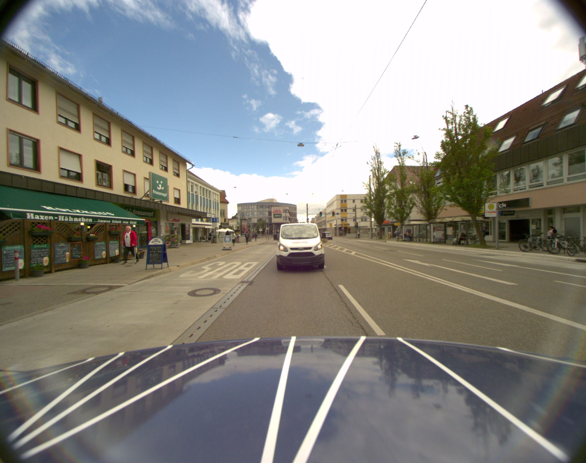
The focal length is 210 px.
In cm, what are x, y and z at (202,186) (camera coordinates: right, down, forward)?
(-1510, -772, 3369)

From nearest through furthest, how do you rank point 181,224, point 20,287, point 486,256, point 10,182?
point 20,287
point 10,182
point 486,256
point 181,224

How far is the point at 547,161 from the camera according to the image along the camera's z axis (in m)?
16.5

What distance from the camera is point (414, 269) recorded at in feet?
26.8

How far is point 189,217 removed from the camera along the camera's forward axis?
2391 centimetres

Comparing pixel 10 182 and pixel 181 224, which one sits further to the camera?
pixel 181 224

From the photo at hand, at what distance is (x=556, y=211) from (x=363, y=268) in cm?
2017

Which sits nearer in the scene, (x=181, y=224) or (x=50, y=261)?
(x=50, y=261)

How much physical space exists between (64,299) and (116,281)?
5.29 ft

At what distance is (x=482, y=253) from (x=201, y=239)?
35.0 meters

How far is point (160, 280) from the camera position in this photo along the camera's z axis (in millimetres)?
7252

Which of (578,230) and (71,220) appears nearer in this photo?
(71,220)

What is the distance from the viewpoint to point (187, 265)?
9.54 metres

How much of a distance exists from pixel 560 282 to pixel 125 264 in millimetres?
15818

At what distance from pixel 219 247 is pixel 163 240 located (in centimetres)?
477

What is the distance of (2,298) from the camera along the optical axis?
5177 millimetres

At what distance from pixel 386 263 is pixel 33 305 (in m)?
11.6

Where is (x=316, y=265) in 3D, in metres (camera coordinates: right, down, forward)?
(0.92, 1.29, 8.47)

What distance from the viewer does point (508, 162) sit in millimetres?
19097

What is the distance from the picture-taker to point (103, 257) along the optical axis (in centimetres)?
923

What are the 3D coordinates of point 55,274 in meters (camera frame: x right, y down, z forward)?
(-8.73, 1.50, 7.52)

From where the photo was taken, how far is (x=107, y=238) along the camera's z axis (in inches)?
372

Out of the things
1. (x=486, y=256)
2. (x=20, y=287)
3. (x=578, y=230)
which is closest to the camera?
(x=20, y=287)
